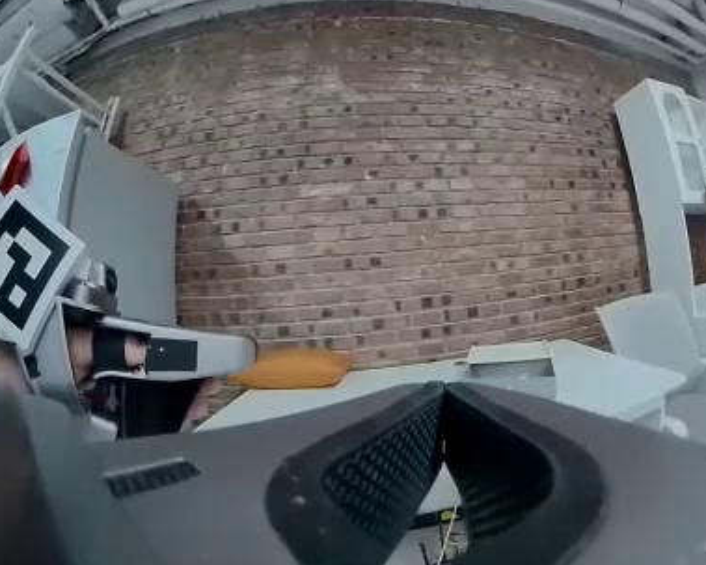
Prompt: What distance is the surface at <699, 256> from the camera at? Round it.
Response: 80 cm

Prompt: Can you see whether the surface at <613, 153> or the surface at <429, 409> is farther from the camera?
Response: The surface at <613, 153>

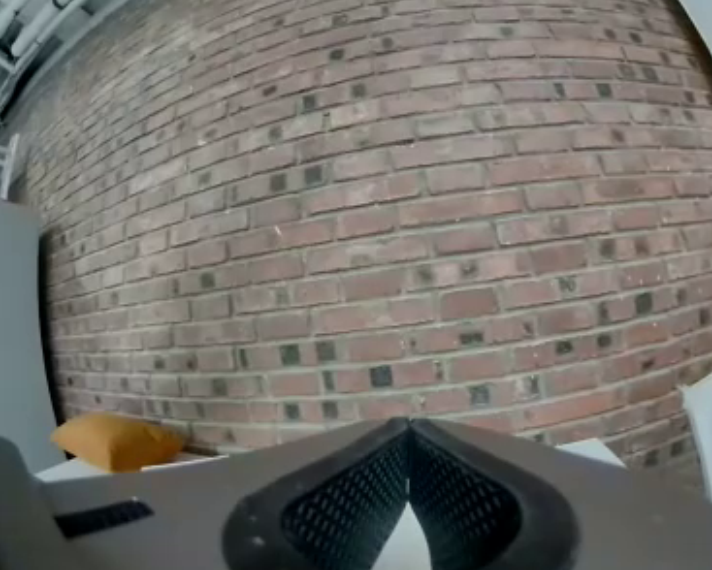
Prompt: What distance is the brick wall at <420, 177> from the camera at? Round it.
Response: 53 cm

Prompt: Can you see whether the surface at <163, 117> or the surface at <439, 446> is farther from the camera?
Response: The surface at <163, 117>

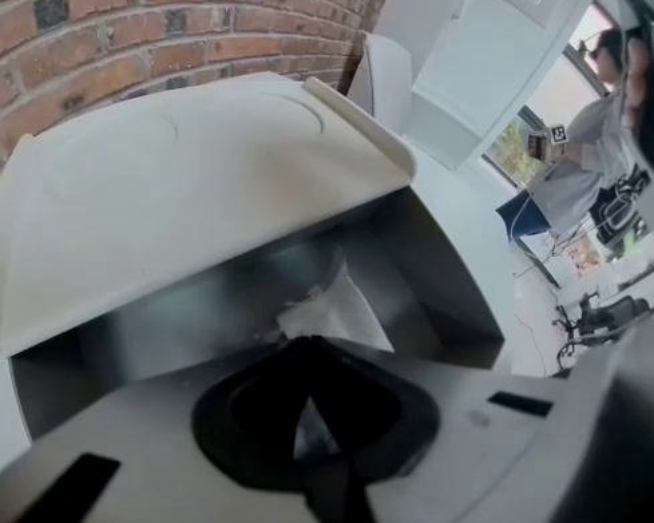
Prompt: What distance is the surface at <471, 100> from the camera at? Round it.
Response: 107 cm

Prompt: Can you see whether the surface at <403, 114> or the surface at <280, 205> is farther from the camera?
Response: The surface at <403, 114>

